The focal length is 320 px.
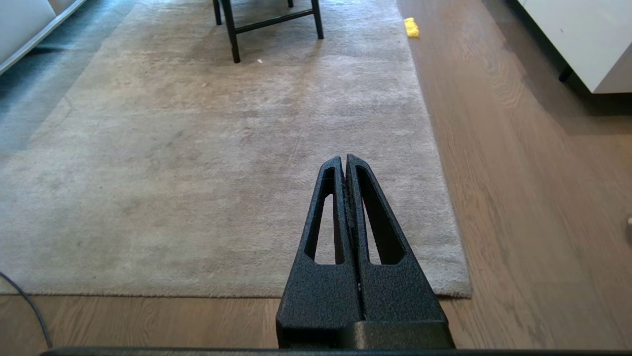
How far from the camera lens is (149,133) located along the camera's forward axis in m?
1.13

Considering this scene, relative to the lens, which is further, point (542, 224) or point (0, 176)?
point (0, 176)

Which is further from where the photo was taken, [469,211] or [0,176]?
[0,176]

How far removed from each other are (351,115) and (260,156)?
351 millimetres

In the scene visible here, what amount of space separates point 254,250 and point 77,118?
3.048ft

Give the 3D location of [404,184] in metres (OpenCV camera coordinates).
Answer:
(0.260, -0.004, 0.933)

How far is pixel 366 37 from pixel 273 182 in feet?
2.90

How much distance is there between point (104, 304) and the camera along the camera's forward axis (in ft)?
2.57

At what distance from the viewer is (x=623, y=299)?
0.71 meters

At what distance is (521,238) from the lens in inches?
32.21

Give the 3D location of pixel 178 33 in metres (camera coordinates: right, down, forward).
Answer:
(-0.673, -0.744, 1.551)

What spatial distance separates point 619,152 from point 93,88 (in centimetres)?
191.1

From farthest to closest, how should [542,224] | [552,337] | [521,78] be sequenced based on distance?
[521,78]
[542,224]
[552,337]

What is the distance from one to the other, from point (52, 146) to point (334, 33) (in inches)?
47.67

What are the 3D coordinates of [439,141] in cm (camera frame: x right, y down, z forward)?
(40.1, -14.2, 103.2)

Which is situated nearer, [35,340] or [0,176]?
[35,340]

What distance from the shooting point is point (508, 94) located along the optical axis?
1.16 metres

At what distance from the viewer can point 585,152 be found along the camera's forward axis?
3.194 feet

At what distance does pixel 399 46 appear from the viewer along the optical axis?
1376 mm

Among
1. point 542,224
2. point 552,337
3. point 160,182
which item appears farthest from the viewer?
point 160,182

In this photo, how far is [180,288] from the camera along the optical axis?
791 millimetres

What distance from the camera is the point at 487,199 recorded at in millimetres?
893

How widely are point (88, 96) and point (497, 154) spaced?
1538mm
